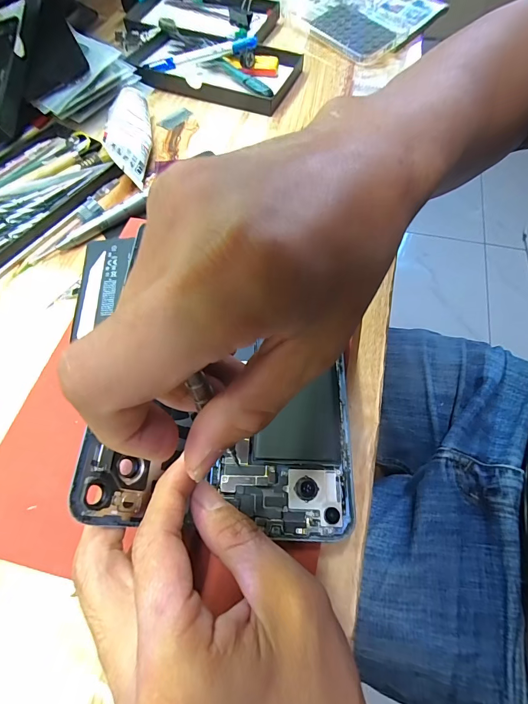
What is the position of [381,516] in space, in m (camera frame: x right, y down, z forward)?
(0.121, 0.170, 0.358)

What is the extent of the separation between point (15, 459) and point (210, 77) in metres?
0.446

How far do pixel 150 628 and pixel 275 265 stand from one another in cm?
11.7

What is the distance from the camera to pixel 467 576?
0.306 metres

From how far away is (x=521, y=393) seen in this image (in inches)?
14.90

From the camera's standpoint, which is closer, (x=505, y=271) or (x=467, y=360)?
(x=467, y=360)

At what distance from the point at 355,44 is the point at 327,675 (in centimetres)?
58.1

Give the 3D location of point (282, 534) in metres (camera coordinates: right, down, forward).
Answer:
(0.009, 0.094, 0.177)

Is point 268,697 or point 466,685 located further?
point 466,685

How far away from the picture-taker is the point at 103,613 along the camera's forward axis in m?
0.121

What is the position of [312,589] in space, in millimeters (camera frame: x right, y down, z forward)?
(18, 89, 129)

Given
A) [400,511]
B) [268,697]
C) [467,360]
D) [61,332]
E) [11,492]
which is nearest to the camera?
[268,697]

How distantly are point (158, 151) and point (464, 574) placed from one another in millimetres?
490

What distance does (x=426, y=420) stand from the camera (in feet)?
1.306

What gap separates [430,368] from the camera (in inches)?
16.17

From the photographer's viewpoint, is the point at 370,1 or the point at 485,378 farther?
the point at 370,1

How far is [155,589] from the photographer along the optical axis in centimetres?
11.5

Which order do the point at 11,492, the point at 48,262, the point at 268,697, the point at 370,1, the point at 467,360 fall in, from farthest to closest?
the point at 370,1
the point at 467,360
the point at 48,262
the point at 11,492
the point at 268,697

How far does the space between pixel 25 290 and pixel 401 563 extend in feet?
1.290

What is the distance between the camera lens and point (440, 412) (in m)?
0.397

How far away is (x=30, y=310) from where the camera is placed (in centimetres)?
26.3

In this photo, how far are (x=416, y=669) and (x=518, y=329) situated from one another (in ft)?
3.910

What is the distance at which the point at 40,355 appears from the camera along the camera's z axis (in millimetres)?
241
